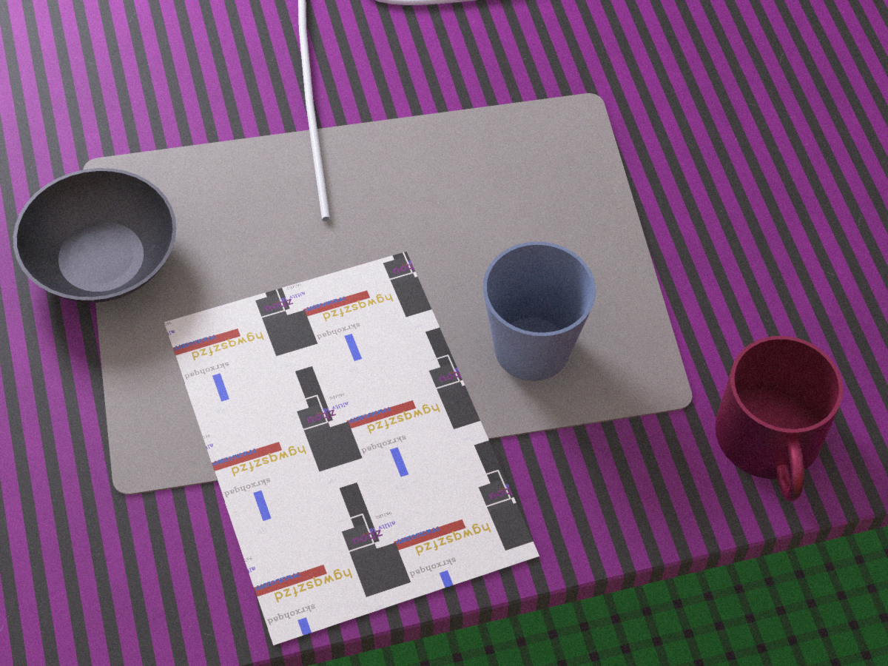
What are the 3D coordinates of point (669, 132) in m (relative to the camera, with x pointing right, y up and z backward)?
(0.199, 0.178, -1.530)

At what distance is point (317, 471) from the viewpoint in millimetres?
1341

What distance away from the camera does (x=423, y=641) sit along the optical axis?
2218 mm

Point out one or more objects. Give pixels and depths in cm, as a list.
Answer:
- bowl (95, 234): 145.0 cm
- mug (778, 399): 138.2 cm

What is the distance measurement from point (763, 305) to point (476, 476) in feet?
0.95

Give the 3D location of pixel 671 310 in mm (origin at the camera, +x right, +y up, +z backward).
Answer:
(188, 19, -1430)

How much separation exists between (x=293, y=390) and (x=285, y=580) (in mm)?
164

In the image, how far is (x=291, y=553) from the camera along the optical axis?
4.278ft

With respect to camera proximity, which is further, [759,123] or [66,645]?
[759,123]

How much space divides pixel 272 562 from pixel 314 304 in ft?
0.76

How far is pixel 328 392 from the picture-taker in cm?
137.9

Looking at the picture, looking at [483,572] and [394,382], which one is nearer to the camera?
[483,572]

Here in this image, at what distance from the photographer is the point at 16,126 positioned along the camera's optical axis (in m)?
1.52

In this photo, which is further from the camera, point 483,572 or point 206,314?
point 206,314

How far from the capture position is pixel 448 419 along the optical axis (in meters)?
1.37

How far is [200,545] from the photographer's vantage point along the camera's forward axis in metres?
1.31

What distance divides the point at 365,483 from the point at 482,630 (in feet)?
3.07

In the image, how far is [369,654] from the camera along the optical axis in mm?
2207
